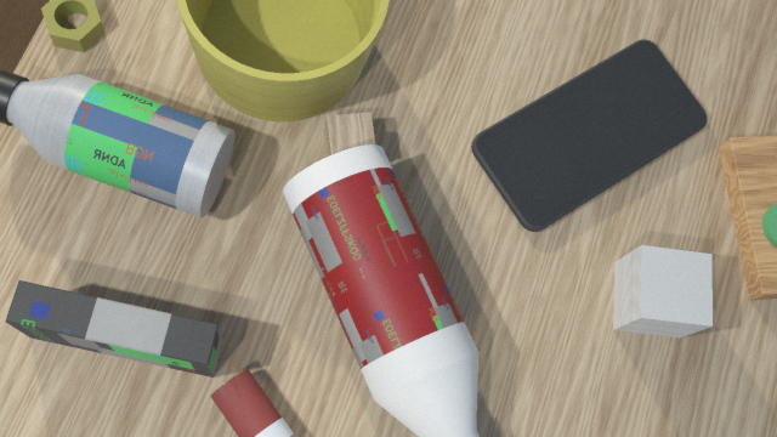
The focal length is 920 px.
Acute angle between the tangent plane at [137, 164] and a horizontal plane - 39°
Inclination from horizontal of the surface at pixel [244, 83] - 86°
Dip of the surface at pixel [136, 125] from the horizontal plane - 5°
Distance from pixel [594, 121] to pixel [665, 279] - 4.8 in
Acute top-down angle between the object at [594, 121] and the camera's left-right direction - 33°
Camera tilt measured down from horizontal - 72°
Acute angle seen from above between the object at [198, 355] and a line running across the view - 11°
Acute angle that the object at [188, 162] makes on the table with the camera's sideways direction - 19°
